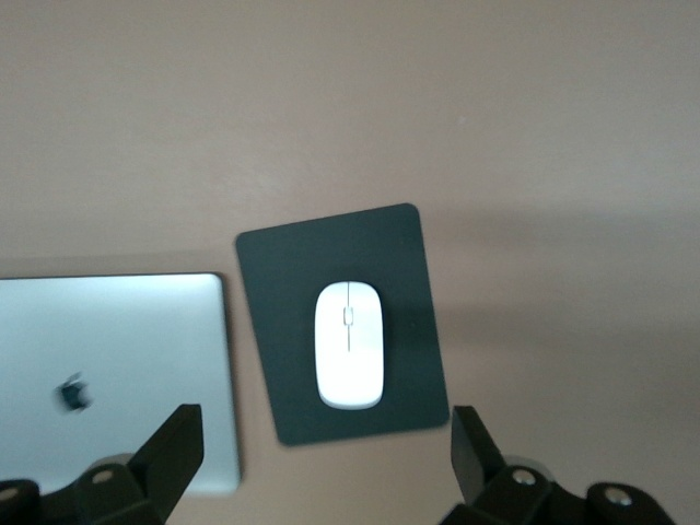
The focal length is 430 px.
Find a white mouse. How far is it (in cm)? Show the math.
Position in the image: (348, 330)
Opposite edges: (349, 282), (349, 409)
Size in pixels = 409 - 282 = 127 px
Actual size: about 11.1 cm
Distance = focal length * actual size / size in pixels = 430 * 11.1 / 127 = 37.6 cm
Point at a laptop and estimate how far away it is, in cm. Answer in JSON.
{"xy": [103, 354], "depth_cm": 38.3}
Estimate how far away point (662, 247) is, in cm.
35.0
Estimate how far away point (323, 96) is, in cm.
34.5
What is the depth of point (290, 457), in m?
0.394
